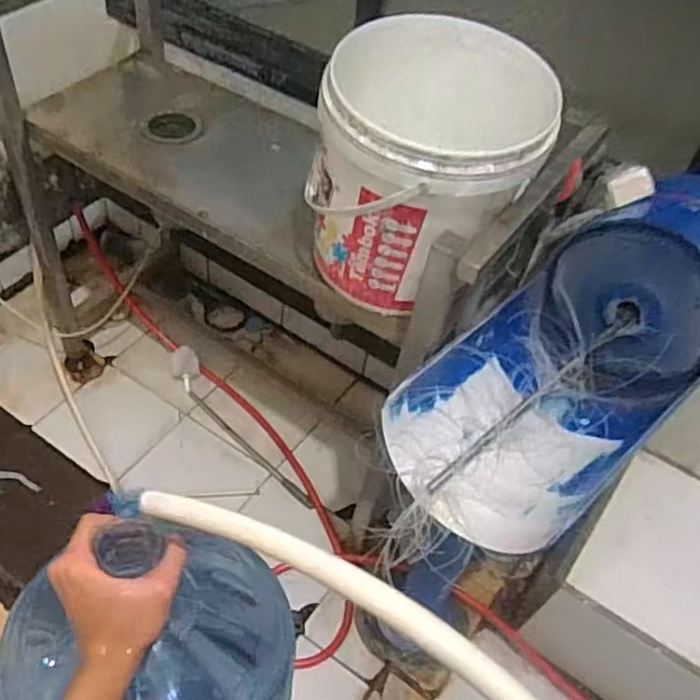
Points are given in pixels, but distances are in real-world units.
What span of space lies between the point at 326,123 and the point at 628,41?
625 mm

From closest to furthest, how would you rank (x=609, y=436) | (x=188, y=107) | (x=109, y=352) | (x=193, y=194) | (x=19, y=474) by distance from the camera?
(x=609, y=436), (x=193, y=194), (x=188, y=107), (x=19, y=474), (x=109, y=352)

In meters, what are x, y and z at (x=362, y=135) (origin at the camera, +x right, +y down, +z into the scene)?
(0.011, -0.259, 0.863)

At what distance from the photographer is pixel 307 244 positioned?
115.4cm

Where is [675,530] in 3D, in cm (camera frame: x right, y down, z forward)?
(66.7, 38.0, 144.5)

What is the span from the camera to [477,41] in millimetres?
1002

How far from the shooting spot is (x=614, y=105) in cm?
130.5

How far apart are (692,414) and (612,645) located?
0.508 m

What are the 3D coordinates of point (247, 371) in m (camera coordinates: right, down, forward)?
(-0.294, 0.064, 1.869)

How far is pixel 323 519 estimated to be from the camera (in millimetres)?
1605

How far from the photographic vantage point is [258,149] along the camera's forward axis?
53.67 inches

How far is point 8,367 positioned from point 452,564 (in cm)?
140.8

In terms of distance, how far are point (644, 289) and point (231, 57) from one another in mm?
1066

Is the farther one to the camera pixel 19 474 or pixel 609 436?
pixel 19 474

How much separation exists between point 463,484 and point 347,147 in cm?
52.5

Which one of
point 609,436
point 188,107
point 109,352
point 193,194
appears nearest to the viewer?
point 609,436

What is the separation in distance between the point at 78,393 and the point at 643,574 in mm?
1438

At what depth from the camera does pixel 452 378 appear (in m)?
1.074

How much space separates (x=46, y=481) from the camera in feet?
5.217

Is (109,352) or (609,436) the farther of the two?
(109,352)

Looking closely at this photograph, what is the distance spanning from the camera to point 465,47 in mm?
1008

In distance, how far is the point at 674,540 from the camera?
1.444 m

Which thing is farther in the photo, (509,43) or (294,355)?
(294,355)
